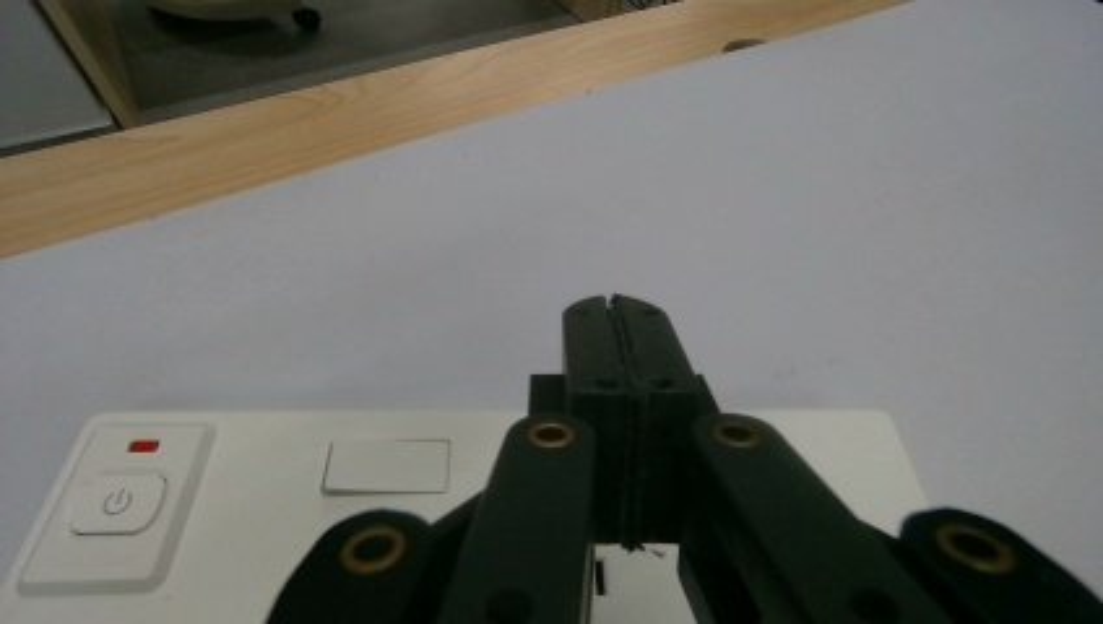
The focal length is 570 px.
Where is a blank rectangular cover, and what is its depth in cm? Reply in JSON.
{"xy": [388, 466], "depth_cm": 13.8}
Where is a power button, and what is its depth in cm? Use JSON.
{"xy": [115, 503], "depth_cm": 12.7}
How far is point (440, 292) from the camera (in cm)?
20.5
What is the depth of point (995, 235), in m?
0.243
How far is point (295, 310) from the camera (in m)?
0.196
